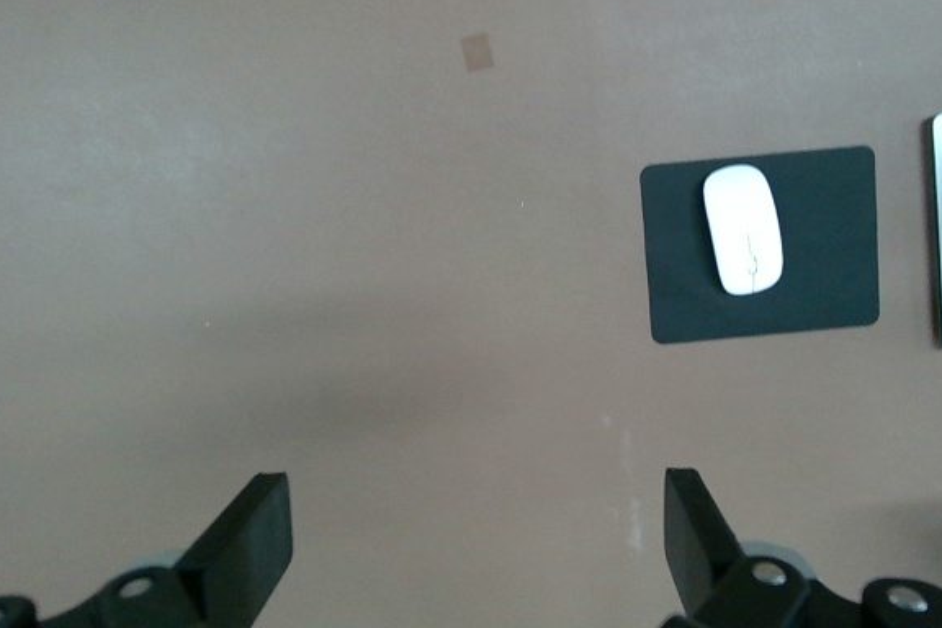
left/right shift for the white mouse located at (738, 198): right 19.7 cm
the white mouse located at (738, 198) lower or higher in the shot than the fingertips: higher
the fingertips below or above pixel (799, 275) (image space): below
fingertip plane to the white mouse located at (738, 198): 38.7 cm
